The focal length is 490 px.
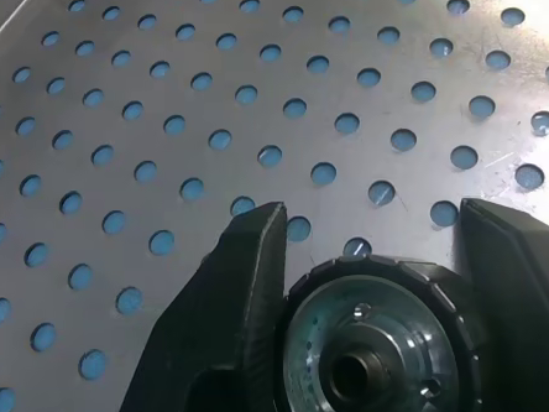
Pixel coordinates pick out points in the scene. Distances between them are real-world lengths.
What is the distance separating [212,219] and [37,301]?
4.7 cm

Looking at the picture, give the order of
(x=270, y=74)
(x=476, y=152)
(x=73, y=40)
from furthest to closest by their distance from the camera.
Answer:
(x=73, y=40)
(x=270, y=74)
(x=476, y=152)

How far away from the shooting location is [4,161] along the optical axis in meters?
0.146

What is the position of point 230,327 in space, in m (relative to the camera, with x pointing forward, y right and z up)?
(0.068, -0.006, -0.016)

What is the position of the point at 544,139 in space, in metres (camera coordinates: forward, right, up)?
(0.108, 0.063, 0.016)

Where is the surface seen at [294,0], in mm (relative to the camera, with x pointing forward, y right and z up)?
(144, 6, 62)

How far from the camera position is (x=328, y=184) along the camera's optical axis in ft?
0.383

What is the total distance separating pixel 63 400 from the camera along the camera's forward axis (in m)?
0.114

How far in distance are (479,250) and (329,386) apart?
0.044 m

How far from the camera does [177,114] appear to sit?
137mm

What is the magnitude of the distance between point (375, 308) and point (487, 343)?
20 millimetres

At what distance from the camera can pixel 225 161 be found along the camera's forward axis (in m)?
0.127

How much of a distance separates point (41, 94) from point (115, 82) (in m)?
0.025

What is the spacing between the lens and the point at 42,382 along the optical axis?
0.382 feet

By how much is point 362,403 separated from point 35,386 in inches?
3.06

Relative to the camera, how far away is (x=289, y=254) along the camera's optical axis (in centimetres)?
11.1

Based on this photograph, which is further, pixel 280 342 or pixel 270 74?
pixel 270 74

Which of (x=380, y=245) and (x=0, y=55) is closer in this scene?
(x=380, y=245)

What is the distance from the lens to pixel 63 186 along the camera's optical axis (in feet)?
0.450

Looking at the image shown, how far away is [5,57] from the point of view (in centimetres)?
16.5

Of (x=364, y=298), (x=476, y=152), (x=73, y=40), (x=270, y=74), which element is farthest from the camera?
(x=73, y=40)

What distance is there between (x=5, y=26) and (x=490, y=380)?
7.19 inches
